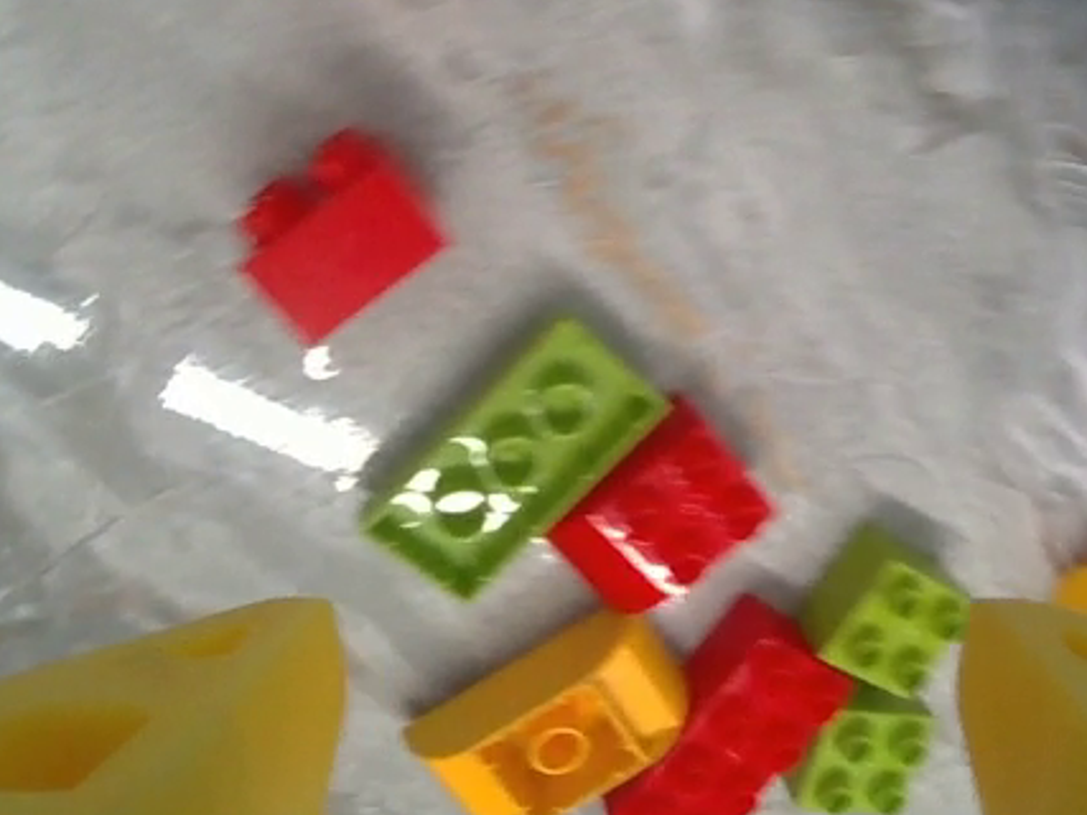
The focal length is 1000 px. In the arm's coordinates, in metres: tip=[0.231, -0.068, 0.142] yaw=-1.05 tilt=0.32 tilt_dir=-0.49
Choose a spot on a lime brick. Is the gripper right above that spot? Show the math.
Lime brick: at (515, 454)
Spot straight below the gripper: (483, 284)
Error right in the image ~ 0.004 m
Error up in the image ~ -0.036 m
Image right, in the arm's axes = (cos(yaw), sin(yaw)) = (cos(-1.05), sin(-1.05)) = (0.498, -0.867)
Image up, in the arm's axes = (-sin(yaw), cos(yaw)) = (0.867, 0.498)
Move = error right * image right + error up * image up = 0.004 * (0.498, -0.867) + (-0.036) * (0.867, 0.498) = (-0.029, -0.021) m
New position = tip + move = (0.231, -0.068) + (-0.029, -0.021) = (0.202, -0.089) m
Length of the move = sqrt((-0.029)**2 + (-0.021)**2) = 0.036 m
Lined up (within 0.02 m)? 0.036 >= 0.02, so no
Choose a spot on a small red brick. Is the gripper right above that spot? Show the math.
Small red brick: at (339, 235)
Spot straight below the gripper: (483, 284)
Error right in the image ~ -0.028 m
Error up in the image ~ 0.020 m
Image right, in the arm's axes = (cos(yaw), sin(yaw)) = (cos(-1.05), sin(-1.05)) = (0.498, -0.867)
Image up, in the arm's axes = (-sin(yaw), cos(yaw)) = (0.867, 0.498)
Move = error right * image right + error up * image up = -0.028 * (0.498, -0.867) + 0.020 * (0.867, 0.498) = (0.003, 0.034) m
New position = tip + move = (0.231, -0.068) + (0.003, 0.034) = (0.234, -0.034) m
Length of the move = sqrt(0.003**2 + 0.034**2) = 0.034 m
Lined up (within 0.02 m)? 0.034 >= 0.02, so no
